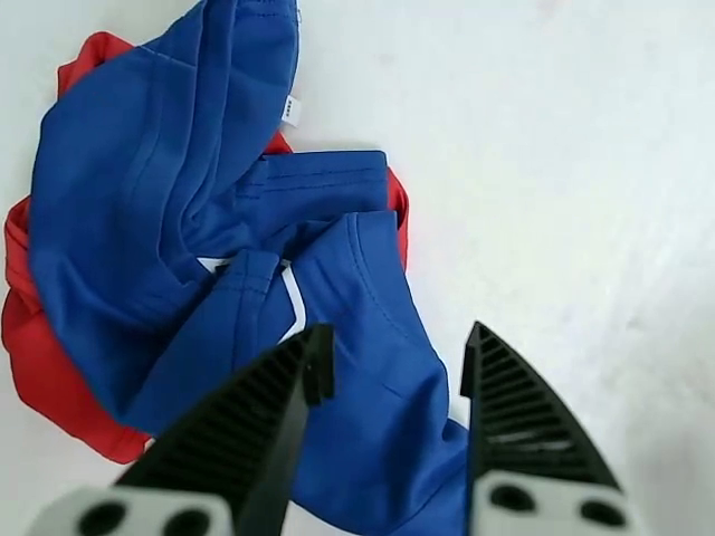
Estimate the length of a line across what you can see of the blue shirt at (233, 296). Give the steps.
Real size: about 13.9 cm
Edge pixels: (64, 347), (397, 248)
Apparent size = sqrt((397 - 64)^2 + (347 - 248)^2) = 347 px
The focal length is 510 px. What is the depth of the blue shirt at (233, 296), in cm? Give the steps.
Distance = focal length * real size / apparent size = 510 * 13.9 / 347 = 20.4 cm
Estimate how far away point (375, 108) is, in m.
0.243
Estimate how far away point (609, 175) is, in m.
0.234
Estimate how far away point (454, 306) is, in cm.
24.2
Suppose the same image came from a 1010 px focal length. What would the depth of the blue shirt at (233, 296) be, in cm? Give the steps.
Distance = focal length * real size / apparent size = 1010 * 13.9 / 347 = 40.5 cm
